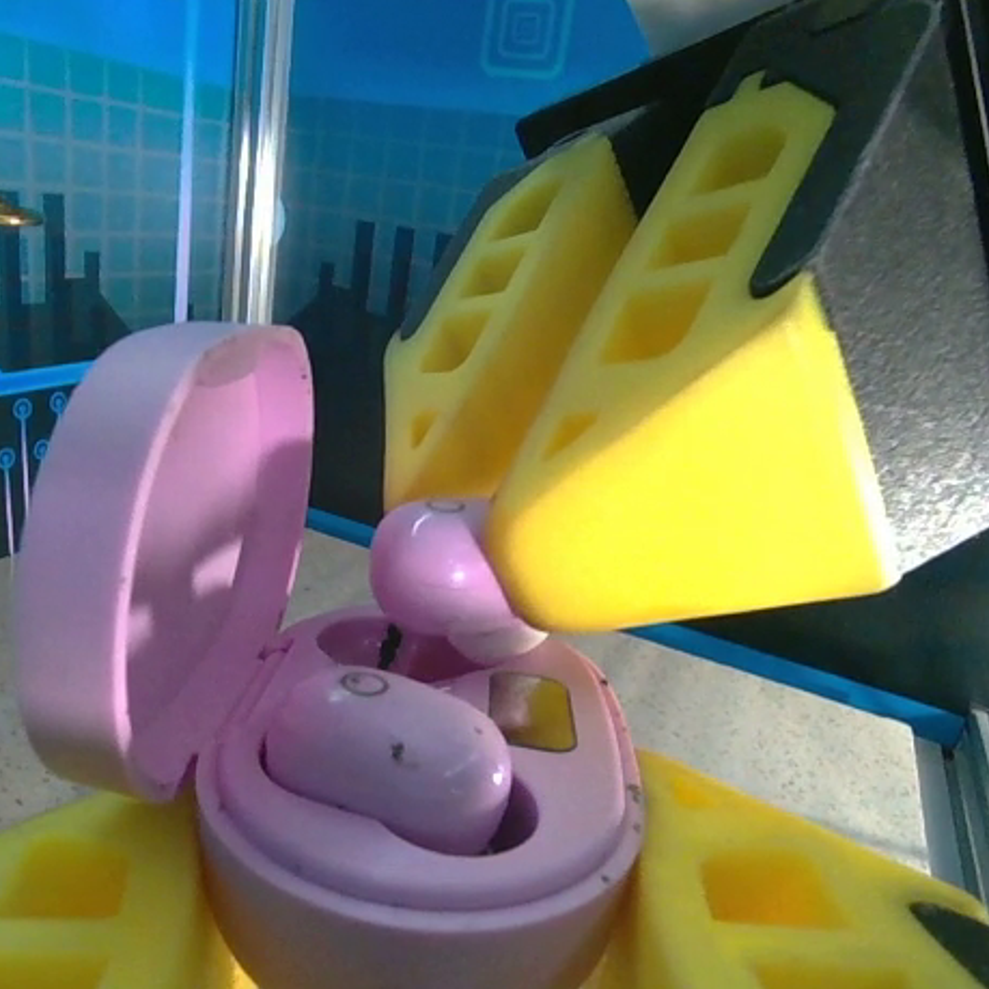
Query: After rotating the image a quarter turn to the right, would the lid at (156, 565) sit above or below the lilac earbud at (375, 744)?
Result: above
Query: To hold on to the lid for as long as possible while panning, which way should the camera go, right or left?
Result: left
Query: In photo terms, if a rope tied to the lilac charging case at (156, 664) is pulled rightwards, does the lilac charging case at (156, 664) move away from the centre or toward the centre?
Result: toward the centre
